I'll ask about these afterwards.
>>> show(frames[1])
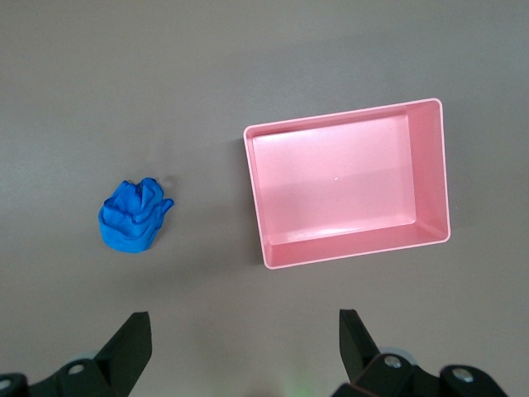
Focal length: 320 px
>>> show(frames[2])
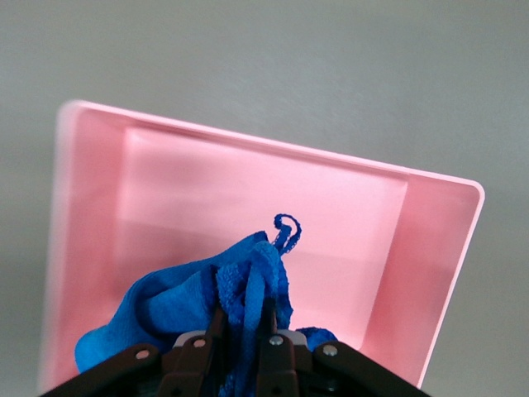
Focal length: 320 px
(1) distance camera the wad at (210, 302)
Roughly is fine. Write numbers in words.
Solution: Fifteen centimetres.
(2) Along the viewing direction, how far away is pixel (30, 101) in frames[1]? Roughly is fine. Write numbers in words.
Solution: Fifty-nine centimetres.
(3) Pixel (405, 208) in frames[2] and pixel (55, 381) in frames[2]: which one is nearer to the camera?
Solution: Pixel (55, 381) in frames[2].
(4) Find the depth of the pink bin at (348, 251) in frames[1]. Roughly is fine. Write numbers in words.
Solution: Fifty-six centimetres.
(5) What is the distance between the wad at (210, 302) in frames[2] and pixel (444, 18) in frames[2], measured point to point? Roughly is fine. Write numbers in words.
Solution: Thirty-five centimetres.
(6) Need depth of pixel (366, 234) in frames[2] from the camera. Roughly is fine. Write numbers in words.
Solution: Thirty-five centimetres.
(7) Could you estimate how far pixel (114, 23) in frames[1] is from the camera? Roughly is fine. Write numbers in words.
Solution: Fifty-seven centimetres.
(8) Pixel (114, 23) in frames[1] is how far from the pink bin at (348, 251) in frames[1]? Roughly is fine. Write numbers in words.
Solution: Fifty-nine centimetres.
